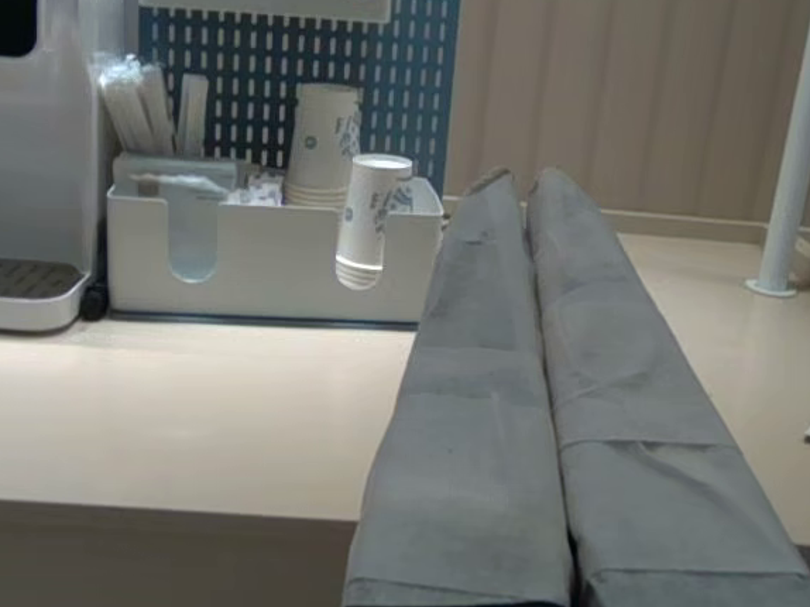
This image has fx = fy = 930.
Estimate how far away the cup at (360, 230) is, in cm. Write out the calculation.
Actual span ≈ 11.6 cm
Opposite edges: (344, 283), (385, 154)
Span in the image = √((385 - 344)² + (283 - 154)²) = 135 px
Depth = focal length × actual span / span in the image = 930 × 11.6 / 135 = 79.9 cm
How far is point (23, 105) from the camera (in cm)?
75.3
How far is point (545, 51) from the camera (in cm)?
115.1
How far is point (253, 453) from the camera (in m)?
0.589
